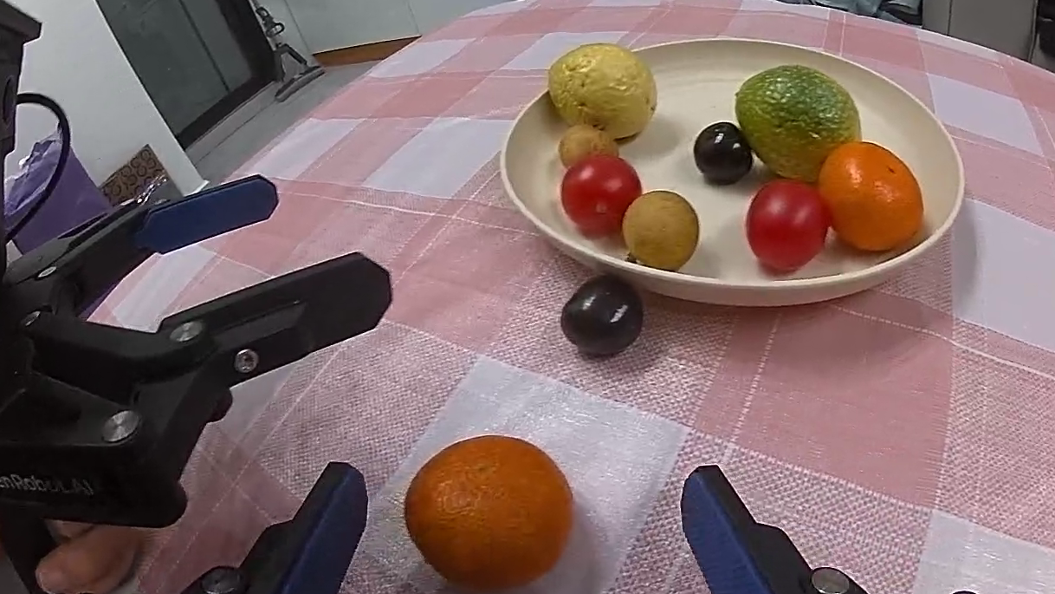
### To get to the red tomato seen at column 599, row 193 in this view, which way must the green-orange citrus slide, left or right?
Left

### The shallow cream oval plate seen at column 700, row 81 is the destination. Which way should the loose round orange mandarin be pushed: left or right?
Right

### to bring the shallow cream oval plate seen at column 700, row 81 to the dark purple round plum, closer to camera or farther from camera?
Closer

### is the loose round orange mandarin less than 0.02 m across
No

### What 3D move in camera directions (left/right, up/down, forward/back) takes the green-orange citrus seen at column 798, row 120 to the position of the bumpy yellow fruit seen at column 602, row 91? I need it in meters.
Left by 0.064 m, then up by 0.029 m, then forward by 0.050 m

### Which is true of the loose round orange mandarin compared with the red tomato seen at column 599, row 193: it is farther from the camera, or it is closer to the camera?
Closer

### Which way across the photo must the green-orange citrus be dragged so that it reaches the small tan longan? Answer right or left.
Left

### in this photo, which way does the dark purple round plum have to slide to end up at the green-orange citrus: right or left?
Right

